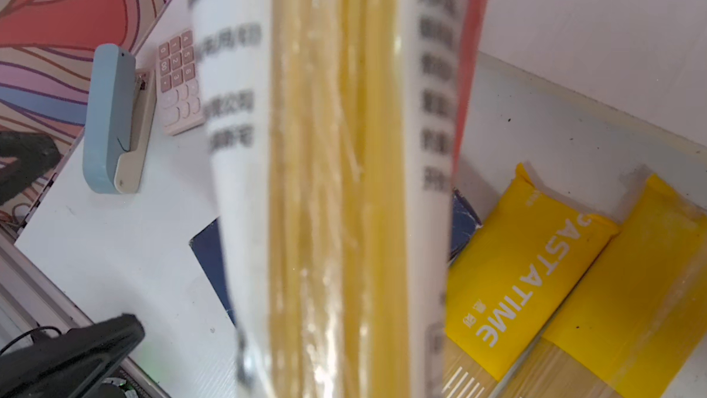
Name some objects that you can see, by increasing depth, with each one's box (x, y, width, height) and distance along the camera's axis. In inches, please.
blue stapler: [83, 44, 73, 150], 17.0 in
pink calculator: [155, 30, 51, 105], 17.6 in

